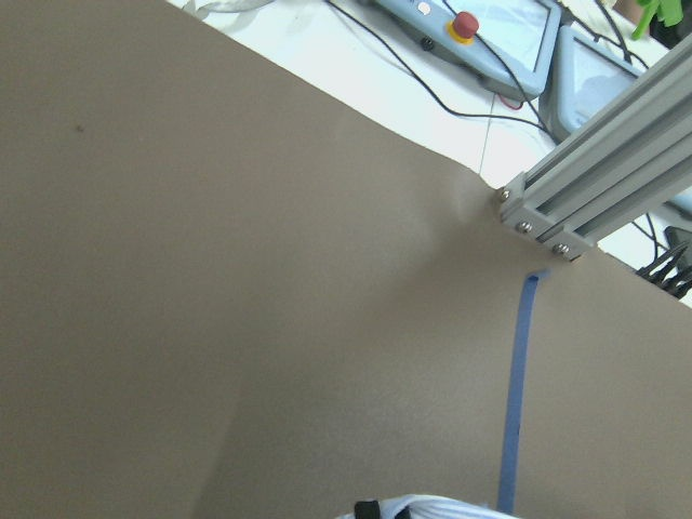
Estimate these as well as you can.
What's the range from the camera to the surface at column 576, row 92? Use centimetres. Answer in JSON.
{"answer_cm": 64.3}
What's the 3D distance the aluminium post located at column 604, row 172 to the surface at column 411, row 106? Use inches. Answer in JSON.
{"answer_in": 11.2}
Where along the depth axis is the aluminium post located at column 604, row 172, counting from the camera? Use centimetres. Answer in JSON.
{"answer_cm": 29.3}
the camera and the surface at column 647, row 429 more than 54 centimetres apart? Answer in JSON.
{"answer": false}
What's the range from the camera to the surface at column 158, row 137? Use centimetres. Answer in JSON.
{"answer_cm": 27.1}
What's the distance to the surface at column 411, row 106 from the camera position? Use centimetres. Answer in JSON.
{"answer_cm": 54.0}
